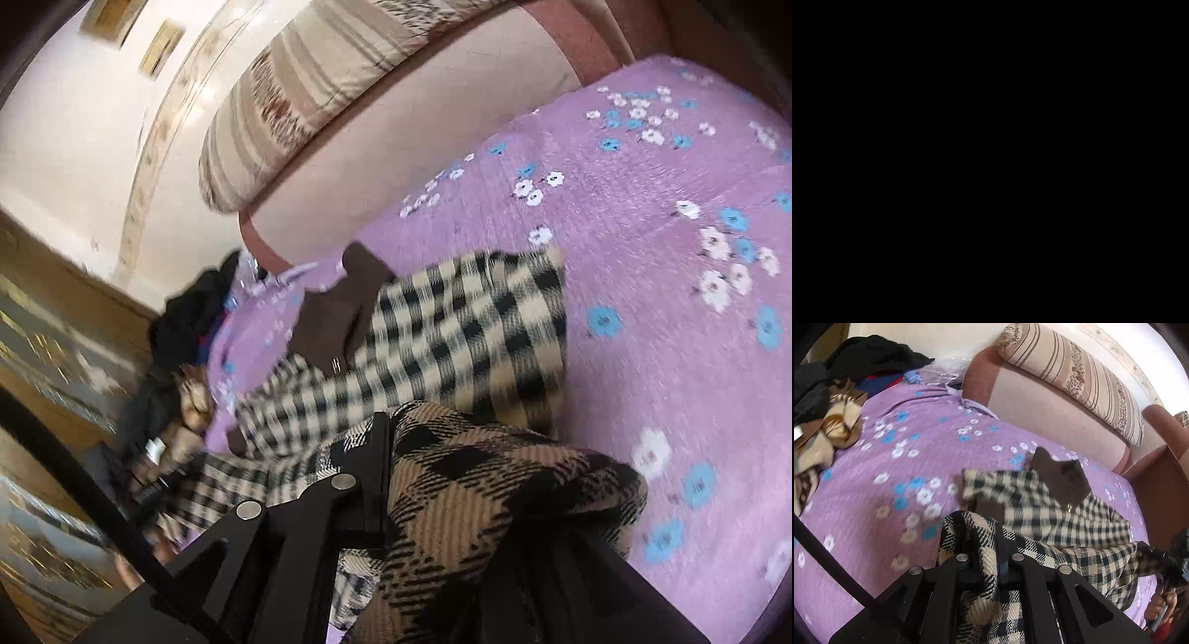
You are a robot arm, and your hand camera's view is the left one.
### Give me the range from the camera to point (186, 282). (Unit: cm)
107.4 centimeters

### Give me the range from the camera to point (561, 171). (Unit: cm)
22.1 centimeters

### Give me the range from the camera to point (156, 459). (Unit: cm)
45.6 centimeters

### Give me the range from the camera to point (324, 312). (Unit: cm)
36.9 centimeters

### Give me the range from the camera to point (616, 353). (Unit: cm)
14.4 centimeters

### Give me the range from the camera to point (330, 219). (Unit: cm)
50.2 centimeters

